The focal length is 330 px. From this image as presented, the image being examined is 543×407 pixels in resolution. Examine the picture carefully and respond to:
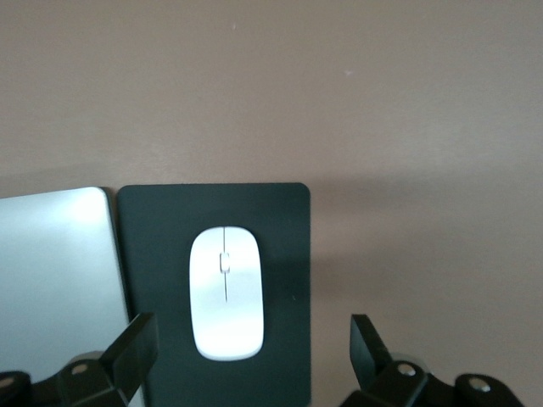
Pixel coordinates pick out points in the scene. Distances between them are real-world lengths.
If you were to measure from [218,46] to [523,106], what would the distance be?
278 millimetres

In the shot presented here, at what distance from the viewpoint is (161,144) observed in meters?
0.278

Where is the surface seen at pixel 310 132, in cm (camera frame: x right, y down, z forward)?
(3.2, -6.5, 28.5)

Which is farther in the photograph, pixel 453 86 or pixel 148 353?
pixel 453 86

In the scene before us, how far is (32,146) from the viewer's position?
0.891 feet

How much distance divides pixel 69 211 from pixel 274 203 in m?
0.169

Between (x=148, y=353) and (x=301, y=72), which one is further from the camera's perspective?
(x=301, y=72)

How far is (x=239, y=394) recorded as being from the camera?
296 mm

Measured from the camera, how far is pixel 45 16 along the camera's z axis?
267mm

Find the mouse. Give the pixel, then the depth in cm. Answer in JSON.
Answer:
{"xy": [226, 292], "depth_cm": 27.7}

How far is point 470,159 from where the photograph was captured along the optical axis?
29.6cm

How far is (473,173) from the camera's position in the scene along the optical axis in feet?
0.975

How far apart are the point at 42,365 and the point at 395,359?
0.298m

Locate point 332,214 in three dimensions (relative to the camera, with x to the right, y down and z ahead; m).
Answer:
(0.051, 0.007, 0.291)

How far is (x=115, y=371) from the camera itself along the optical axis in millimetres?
114

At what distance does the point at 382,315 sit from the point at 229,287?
0.142 metres

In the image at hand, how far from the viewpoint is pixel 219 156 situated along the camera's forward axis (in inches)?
11.10
